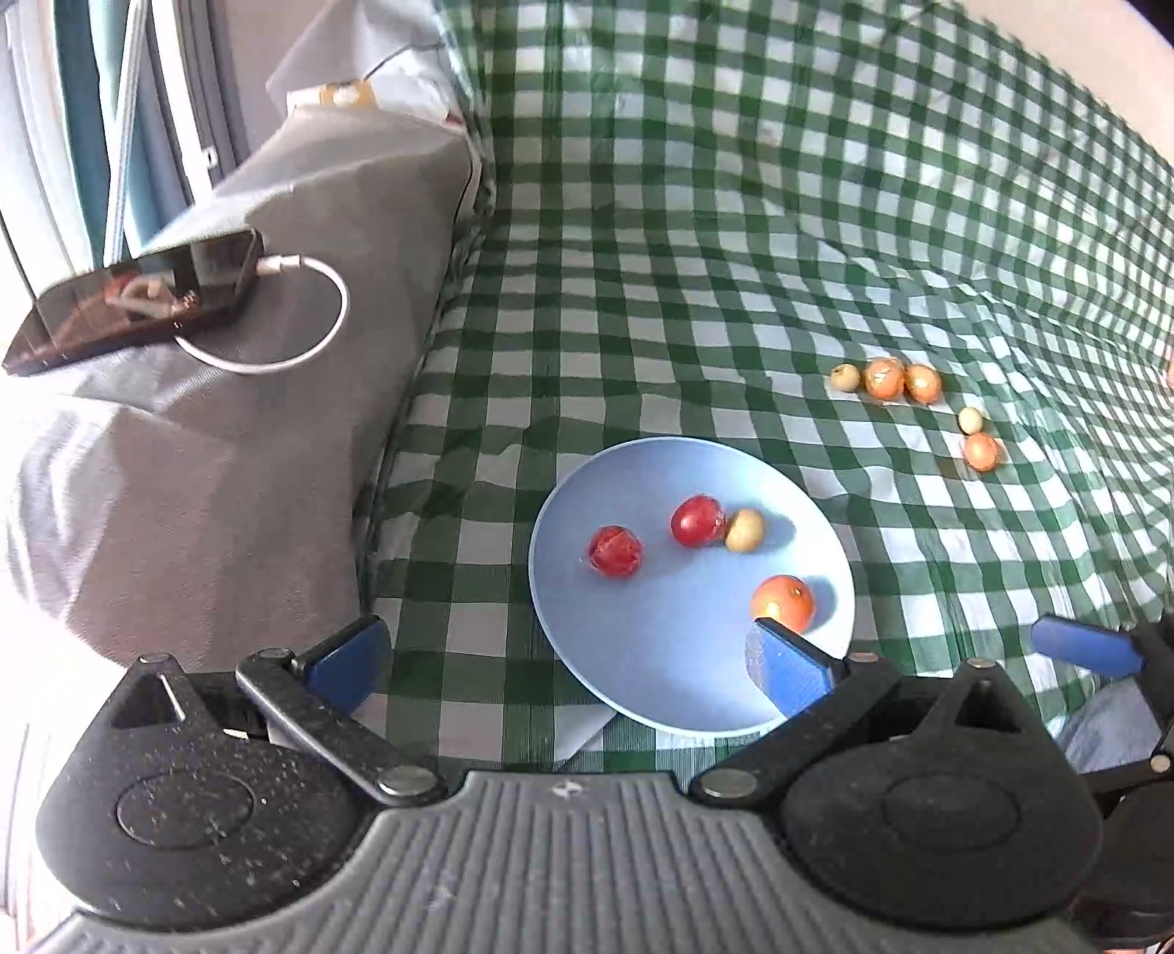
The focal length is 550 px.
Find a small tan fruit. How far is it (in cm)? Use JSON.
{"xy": [745, 528], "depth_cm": 32.0}
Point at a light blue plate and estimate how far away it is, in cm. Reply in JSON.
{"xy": [660, 638], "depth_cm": 29.5}
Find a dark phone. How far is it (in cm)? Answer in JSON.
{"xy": [139, 300], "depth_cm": 19.4}
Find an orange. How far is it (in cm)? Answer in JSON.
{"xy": [781, 602], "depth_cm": 28.5}
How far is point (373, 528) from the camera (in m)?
0.317
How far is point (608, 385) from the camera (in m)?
0.421
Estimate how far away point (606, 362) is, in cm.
43.8
